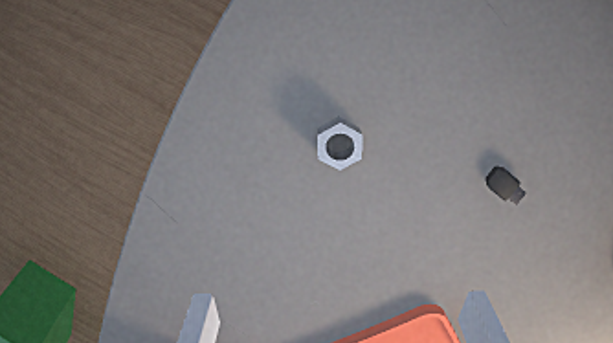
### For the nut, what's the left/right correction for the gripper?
10 millimeters to the right, approximately.

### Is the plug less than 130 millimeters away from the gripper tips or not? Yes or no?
no

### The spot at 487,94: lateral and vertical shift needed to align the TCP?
Move 100 millimeters to the right and 44 millimeters up to align with the spot at 487,94.

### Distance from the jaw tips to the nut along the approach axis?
Estimated 121 millimeters.

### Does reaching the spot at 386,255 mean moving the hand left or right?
For the spot at 386,255, it's right.

